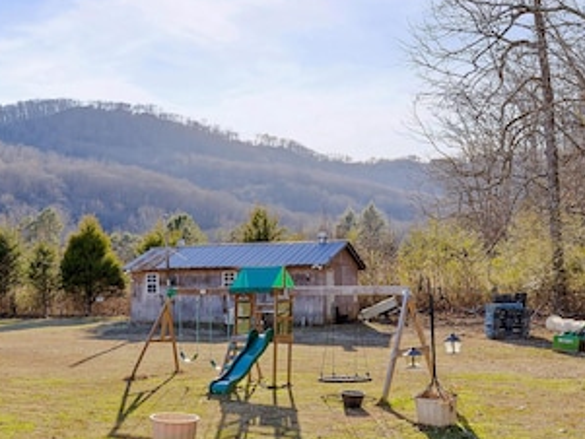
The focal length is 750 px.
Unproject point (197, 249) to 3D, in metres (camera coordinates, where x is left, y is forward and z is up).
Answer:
(3.54, 27.73, -1.12)

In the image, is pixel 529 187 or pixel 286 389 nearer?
pixel 286 389

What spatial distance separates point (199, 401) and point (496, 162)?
13.9 m

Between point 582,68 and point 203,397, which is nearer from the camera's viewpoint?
point 203,397

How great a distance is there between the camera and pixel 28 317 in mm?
30853

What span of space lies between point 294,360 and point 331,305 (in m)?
10.1

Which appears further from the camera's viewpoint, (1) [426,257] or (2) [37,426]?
(1) [426,257]

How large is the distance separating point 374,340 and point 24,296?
19.1m

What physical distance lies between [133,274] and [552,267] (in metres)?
13.9

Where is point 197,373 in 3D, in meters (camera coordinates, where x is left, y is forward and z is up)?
(1.74, 13.52, -2.83)

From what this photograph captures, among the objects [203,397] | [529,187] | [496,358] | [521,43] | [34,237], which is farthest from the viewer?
[34,237]

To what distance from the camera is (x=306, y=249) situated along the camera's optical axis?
85.3ft

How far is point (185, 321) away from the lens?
26157 millimetres

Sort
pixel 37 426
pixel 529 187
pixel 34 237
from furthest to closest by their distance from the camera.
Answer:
pixel 34 237 > pixel 529 187 > pixel 37 426

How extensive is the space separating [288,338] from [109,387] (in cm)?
299

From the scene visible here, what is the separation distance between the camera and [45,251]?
32542 millimetres

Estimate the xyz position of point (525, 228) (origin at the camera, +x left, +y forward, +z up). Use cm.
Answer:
(-765, 2653, -38)

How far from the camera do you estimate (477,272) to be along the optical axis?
28.2 m

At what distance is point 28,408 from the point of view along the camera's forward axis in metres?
9.76

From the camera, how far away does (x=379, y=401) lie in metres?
10.6

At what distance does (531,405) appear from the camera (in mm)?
10510

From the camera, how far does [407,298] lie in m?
10.2

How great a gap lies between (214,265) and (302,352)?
8.86 meters
